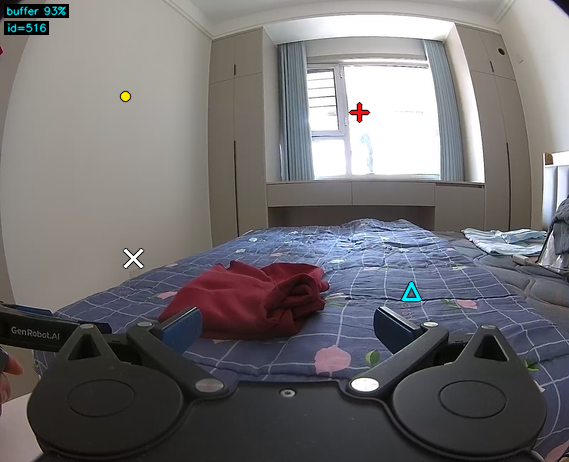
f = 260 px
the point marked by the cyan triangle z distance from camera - 1.6ft
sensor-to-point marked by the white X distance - 4.8ft
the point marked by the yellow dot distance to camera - 4.1ft
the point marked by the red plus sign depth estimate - 8.1ft
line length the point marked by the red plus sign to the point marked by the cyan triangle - 8.2ft
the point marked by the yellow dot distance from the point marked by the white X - 3.5ft
